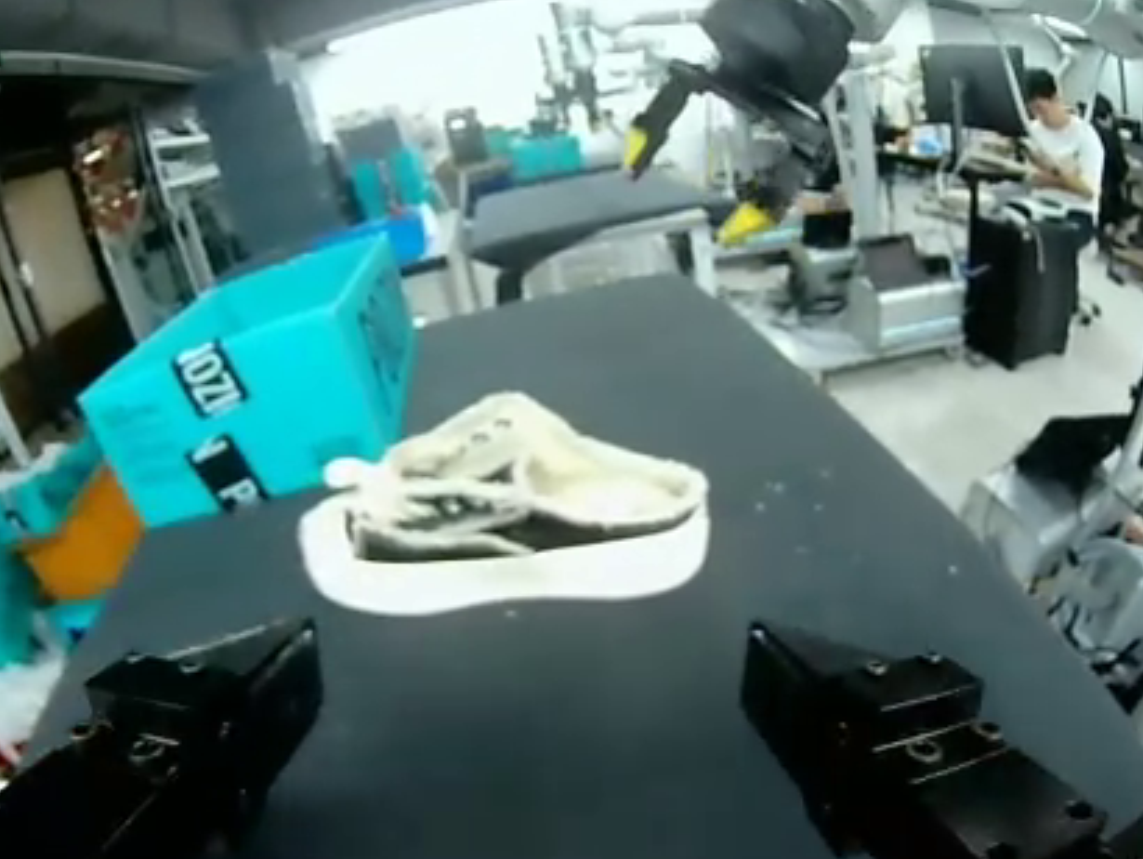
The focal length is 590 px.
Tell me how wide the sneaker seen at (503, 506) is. 12.4 centimetres
